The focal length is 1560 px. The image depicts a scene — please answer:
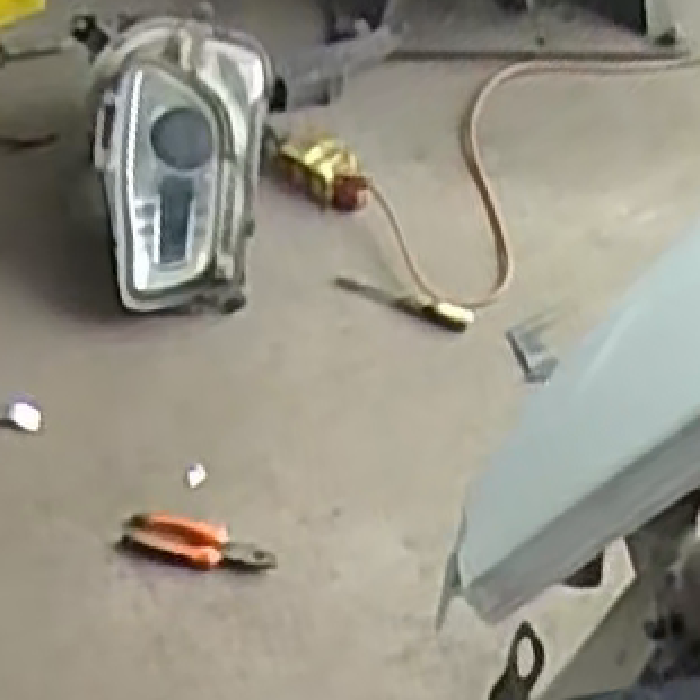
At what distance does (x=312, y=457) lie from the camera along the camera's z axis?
169.9 cm

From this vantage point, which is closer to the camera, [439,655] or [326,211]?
[439,655]

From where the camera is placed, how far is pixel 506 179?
1.991 m

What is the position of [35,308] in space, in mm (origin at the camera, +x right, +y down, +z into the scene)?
(-362, -48, 1775)

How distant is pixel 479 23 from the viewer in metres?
2.115

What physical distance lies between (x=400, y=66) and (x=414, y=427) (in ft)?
1.935

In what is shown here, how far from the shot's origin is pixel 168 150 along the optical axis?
70.39 inches

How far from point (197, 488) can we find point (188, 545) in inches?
3.18

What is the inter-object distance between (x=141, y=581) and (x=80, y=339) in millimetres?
322

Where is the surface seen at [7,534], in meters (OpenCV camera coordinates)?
(-0.351, 0.189, 1.578)

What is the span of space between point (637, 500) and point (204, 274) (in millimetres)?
1188

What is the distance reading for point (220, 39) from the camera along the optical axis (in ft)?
5.837

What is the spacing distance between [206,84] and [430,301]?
35.3 centimetres

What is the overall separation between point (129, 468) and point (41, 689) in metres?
0.273

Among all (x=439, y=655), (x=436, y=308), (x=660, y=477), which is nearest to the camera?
(x=660, y=477)

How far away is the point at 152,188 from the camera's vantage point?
1790 mm

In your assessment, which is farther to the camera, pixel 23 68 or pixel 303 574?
pixel 23 68

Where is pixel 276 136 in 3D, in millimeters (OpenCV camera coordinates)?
(-92, -265, 1942)

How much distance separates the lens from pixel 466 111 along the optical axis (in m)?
2.096

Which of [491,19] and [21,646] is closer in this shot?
[21,646]

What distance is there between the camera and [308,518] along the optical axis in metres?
1.591

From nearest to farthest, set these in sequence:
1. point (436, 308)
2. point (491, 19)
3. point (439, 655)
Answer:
point (439, 655)
point (436, 308)
point (491, 19)

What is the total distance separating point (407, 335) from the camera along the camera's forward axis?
179.3 cm
